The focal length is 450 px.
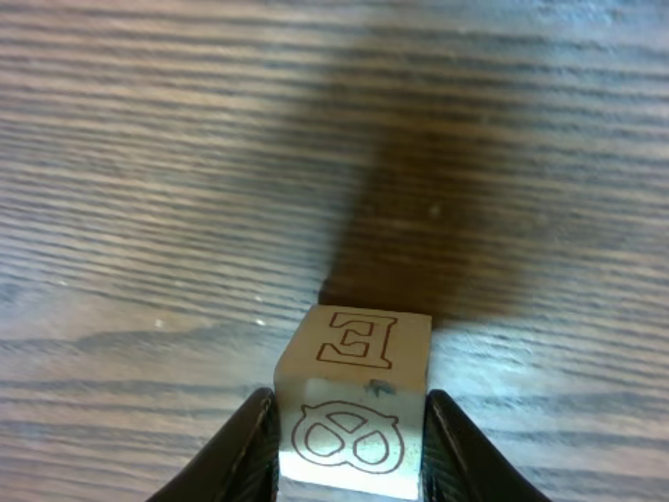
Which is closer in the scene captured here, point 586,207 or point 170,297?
point 586,207

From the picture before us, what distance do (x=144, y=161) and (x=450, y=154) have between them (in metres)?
0.08

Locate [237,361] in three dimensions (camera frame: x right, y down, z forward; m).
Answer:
(-0.028, 0.032, 0.133)

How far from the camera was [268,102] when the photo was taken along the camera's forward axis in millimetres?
105

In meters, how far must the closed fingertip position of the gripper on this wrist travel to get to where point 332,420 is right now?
0.008

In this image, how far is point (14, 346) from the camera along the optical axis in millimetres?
154

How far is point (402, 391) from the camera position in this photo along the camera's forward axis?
86 millimetres

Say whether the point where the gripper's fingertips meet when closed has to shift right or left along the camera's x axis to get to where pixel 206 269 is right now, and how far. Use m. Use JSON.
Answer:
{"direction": "left", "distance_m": 0.038}

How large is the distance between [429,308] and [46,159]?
0.365ft

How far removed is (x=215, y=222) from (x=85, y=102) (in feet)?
0.15

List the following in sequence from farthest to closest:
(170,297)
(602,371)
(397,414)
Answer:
(170,297)
(602,371)
(397,414)

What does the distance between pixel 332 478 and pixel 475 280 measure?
0.05m

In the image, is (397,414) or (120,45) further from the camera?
(120,45)

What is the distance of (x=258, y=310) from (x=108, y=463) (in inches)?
3.64

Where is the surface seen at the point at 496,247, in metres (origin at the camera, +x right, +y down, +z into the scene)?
(0.037, -0.001, 0.103)

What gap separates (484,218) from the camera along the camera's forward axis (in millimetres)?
101

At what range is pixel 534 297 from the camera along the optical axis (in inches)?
4.11

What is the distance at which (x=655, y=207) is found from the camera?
91 mm

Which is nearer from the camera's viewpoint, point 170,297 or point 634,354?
point 634,354

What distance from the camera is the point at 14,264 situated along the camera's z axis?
0.466 ft

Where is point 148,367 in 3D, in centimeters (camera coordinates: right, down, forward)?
(-5.8, 3.6, 14.2)

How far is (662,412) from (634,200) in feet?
0.18

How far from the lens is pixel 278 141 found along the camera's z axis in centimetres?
10.8

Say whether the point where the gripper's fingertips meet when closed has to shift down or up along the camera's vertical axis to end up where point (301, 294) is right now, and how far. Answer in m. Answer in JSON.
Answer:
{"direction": "up", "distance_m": 0.023}

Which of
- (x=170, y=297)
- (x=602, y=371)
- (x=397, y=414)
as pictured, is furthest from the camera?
(x=170, y=297)

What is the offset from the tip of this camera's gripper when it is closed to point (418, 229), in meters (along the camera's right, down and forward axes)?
(0.017, -0.040, 0.011)

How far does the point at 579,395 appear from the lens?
0.11 m
